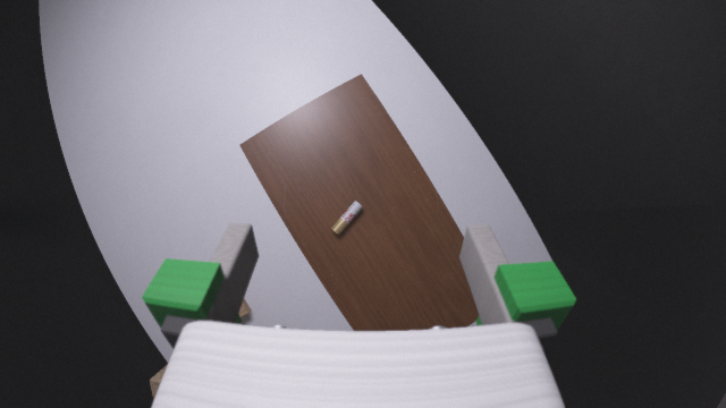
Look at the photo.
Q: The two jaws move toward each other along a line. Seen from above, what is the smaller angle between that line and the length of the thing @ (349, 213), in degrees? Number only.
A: 49
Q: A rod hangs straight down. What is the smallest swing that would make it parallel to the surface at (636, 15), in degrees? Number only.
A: 0
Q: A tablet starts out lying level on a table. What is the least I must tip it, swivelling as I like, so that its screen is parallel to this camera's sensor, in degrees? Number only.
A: 5
